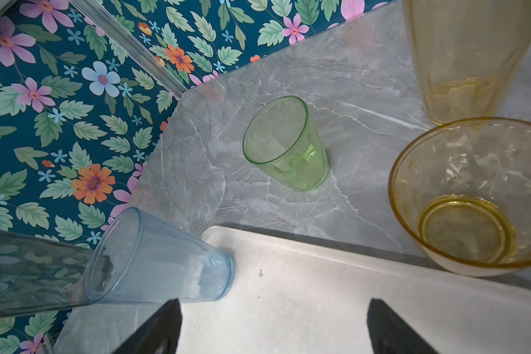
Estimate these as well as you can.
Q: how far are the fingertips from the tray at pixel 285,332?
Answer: 16.0 cm
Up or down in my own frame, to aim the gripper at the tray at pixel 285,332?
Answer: down
